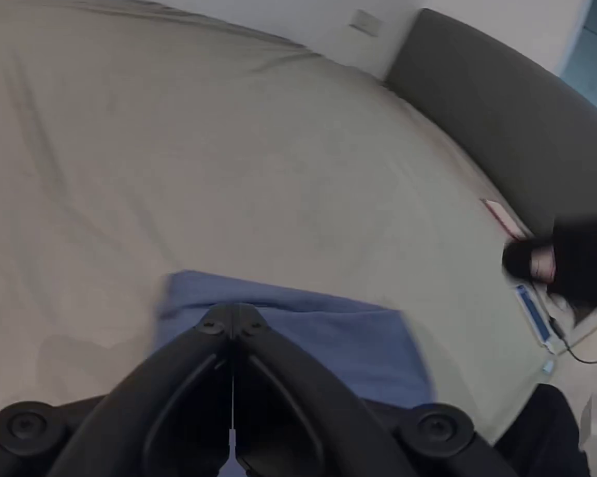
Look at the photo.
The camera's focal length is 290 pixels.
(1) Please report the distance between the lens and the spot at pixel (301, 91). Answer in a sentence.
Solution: The spot at pixel (301, 91) has a depth from the camera of 0.708 m.
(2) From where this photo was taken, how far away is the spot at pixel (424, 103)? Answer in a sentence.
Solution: The distance between the lens and the spot at pixel (424, 103) is 1.254 m.
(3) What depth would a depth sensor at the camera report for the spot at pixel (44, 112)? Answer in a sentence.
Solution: The camera sees the spot at pixel (44, 112) at a depth of 0.260 m.
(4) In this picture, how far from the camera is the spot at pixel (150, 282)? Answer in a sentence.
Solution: The spot at pixel (150, 282) is at a depth of 0.228 m.
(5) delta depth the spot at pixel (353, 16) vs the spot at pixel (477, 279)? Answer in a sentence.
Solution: The additional distance from the camera to the spot at pixel (353, 16), beyond the spot at pixel (477, 279), is 0.653 m.
